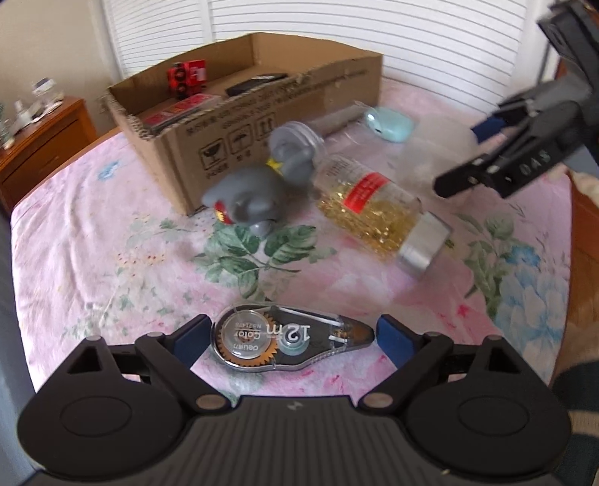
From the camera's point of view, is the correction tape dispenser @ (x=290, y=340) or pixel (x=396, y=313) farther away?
pixel (x=396, y=313)

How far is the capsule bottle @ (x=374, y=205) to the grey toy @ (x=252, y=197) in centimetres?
7

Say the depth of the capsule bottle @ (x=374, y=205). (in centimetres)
16

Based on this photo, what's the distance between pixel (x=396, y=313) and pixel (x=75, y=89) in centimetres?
157

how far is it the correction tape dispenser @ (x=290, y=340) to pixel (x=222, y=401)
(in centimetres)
8

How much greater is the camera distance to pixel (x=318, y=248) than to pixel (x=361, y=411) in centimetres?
13

